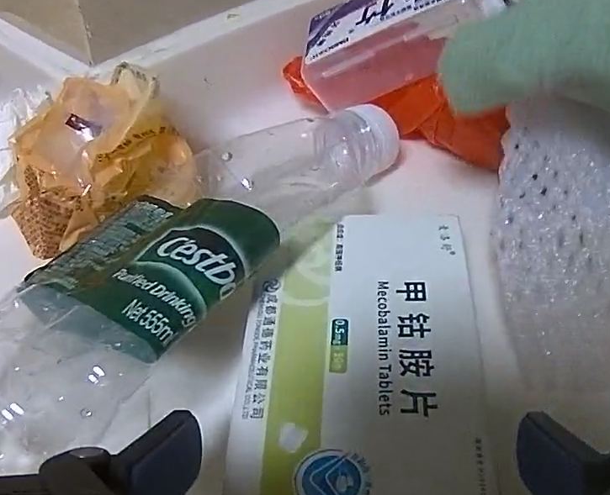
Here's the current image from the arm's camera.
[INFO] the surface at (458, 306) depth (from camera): 187 mm.
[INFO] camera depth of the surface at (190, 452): 125 mm.
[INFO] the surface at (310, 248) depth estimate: 212 mm.
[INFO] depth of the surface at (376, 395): 166 mm.
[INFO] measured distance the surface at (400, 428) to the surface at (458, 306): 47 mm.
